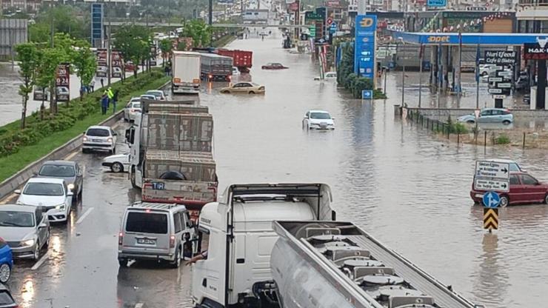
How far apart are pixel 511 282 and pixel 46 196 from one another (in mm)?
12323

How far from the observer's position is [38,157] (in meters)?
40.7

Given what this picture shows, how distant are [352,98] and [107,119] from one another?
26.1 m

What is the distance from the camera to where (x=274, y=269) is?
15453 millimetres

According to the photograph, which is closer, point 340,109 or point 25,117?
point 25,117

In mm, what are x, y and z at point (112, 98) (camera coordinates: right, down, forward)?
(-8846, -3030, 62812)

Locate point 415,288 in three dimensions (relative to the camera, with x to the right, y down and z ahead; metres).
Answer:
(1.54, 1.46, 12.45)

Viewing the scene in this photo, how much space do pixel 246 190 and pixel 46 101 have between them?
51.9 meters

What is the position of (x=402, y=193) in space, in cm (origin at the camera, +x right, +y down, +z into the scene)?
(409, 126, 3641)

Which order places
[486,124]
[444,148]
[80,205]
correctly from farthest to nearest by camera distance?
[486,124] > [444,148] > [80,205]

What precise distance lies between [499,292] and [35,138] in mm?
27146

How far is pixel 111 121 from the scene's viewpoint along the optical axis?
57906 millimetres

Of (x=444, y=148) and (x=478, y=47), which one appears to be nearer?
(x=444, y=148)

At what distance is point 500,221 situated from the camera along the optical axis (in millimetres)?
31703

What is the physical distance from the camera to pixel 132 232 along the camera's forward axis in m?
23.8

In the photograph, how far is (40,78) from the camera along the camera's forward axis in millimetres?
52562

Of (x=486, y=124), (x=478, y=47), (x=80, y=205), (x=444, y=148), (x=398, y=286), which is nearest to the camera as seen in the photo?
(x=398, y=286)

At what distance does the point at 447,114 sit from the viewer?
63688mm

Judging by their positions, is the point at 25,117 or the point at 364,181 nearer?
the point at 364,181

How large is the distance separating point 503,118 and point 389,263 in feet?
159

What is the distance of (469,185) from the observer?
125 ft

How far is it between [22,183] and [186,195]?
29.9 feet

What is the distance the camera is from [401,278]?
42.0 ft
